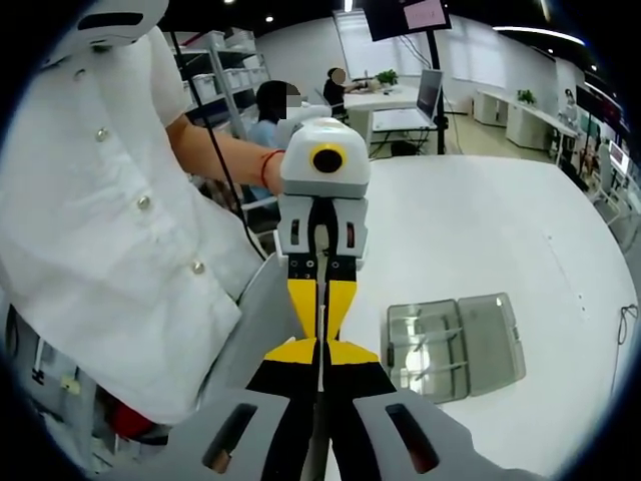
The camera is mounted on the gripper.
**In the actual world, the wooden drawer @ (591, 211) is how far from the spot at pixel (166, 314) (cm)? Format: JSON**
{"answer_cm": null}

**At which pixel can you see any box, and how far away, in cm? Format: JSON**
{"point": [457, 346], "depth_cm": 24.9}

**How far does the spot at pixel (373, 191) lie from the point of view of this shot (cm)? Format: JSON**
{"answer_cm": 60.1}

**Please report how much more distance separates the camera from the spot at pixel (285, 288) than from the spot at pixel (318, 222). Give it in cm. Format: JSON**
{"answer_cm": 9.0}

